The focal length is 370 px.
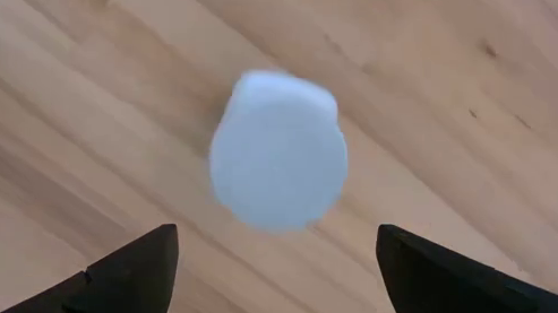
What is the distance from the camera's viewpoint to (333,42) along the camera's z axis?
181 mm

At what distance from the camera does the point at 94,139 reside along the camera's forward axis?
179 mm

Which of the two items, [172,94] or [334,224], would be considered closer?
[172,94]

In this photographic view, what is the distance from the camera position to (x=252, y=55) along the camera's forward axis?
179 millimetres

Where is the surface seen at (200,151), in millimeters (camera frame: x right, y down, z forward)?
(-40, -2, 185)

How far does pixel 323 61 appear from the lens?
18.2 centimetres

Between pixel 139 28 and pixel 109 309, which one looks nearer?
pixel 109 309

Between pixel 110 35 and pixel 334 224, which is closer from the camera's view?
pixel 110 35

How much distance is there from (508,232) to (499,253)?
0.01 meters

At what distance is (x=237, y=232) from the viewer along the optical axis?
196 millimetres

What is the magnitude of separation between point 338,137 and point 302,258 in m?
0.11

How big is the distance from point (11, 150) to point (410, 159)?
8.07 inches

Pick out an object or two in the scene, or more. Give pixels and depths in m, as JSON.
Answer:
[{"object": "white-capped bottle", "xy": [280, 150], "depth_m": 0.106}, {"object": "tabletop", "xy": [478, 116], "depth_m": 0.195}]

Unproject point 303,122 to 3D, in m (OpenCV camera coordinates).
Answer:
(0.007, -0.009, 0.104)

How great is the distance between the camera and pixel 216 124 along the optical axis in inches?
7.19

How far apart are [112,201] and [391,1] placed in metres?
0.17

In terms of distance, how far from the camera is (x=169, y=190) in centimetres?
18.8

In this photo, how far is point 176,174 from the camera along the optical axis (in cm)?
18.6
